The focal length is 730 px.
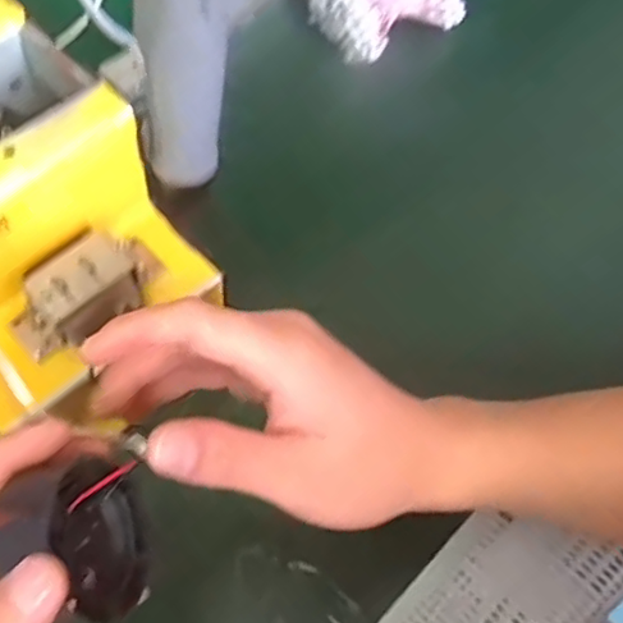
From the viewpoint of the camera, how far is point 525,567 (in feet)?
1.17

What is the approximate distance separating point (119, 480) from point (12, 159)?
0.14 metres

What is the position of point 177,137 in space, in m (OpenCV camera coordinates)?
(-0.061, -0.078, 0.316)

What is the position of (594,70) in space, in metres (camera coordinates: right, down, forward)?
(0.218, -0.192, 0.615)

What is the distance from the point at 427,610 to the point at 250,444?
5.77 inches

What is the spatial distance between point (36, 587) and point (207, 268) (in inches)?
6.72

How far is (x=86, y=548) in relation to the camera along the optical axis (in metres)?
0.23

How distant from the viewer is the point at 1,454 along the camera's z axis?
0.23 meters

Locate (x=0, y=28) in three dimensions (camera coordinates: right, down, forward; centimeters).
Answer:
(-14.6, -13.2, 31.7)

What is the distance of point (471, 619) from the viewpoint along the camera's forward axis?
34.6 centimetres

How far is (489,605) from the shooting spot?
0.35 meters

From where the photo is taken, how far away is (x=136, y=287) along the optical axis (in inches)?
12.43

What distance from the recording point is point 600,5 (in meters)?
0.60

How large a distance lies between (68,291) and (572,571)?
10.11 inches

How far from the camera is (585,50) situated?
610mm

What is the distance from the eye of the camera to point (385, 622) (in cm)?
34.4
